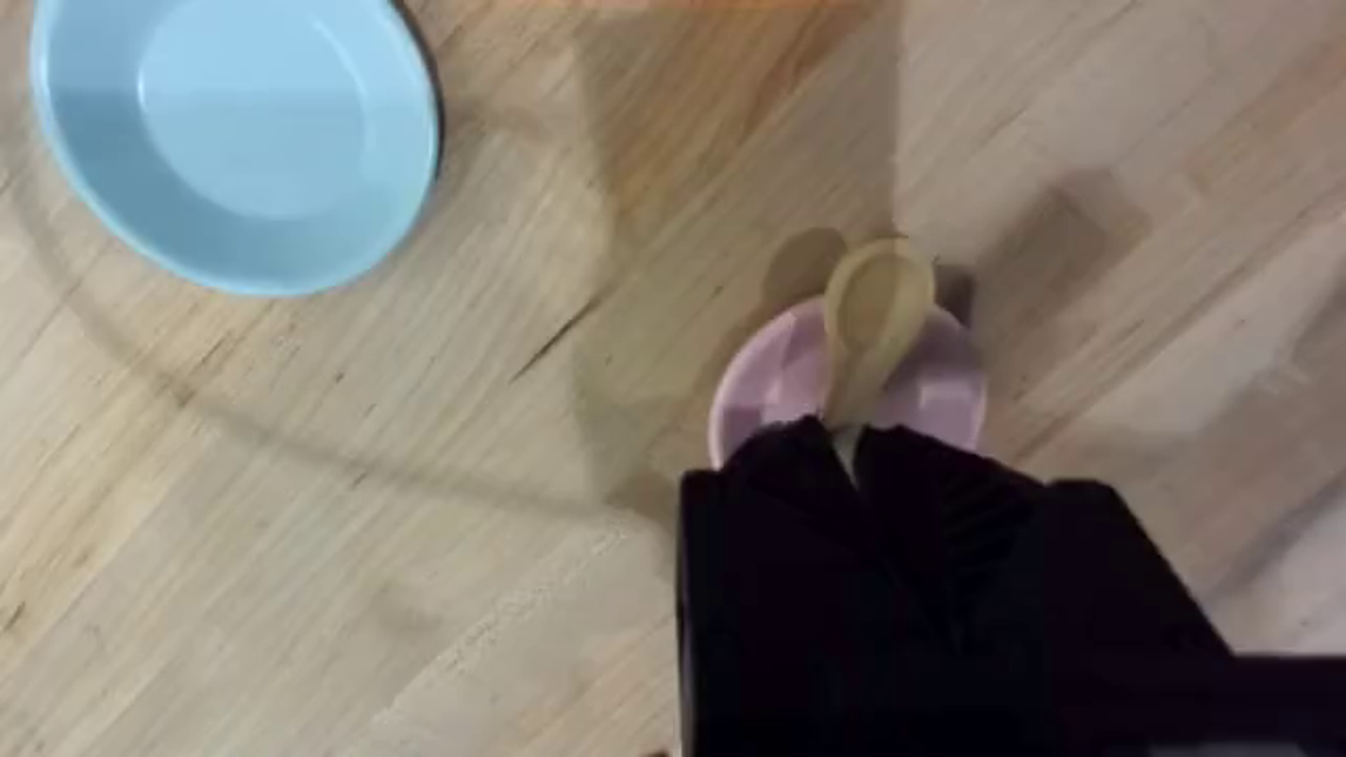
What depth does the camera see the wooden spoon at in centimeters?
20.7
What size is the wooden spoon along its longest edge in centimeters?
4.3
How much is the width of the wooden spoon in centimeters?
2.6
From where this photo was taken, how far away is the pink plate in centimeters?
20.7
